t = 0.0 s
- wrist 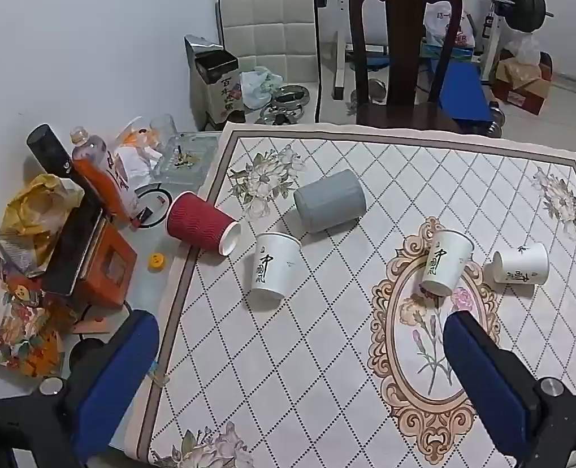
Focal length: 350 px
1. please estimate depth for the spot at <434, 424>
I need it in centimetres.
About 41cm.
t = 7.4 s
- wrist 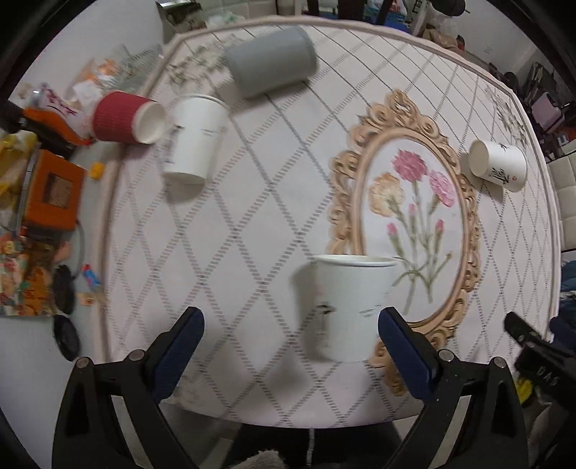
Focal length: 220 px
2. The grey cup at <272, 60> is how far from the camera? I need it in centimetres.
About 20cm.
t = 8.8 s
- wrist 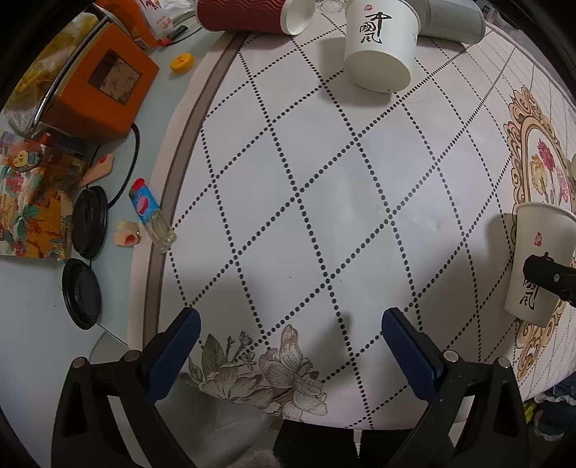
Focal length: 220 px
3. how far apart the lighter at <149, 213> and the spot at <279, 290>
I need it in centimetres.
About 13cm.
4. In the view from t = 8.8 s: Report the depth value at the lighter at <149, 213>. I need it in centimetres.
About 17cm.
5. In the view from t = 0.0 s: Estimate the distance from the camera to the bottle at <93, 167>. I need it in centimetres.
About 53cm.
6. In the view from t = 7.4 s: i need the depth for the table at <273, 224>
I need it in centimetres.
About 24cm.
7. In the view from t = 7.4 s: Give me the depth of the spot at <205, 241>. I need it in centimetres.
About 24cm.
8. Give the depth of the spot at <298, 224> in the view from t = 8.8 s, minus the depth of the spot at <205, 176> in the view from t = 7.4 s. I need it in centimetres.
-9cm.
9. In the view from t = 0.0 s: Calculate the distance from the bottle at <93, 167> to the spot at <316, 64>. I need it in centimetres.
About 108cm.
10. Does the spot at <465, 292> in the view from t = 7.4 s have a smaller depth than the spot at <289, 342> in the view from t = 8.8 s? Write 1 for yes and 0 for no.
0
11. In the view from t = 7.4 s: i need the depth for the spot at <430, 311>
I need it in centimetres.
About 23cm.
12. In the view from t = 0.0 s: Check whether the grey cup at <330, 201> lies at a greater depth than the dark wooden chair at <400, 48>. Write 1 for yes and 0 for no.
0
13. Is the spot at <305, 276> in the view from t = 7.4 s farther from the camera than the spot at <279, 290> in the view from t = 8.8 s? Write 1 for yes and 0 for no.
1
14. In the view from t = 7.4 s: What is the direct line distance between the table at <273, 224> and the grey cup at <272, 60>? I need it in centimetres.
About 20cm.
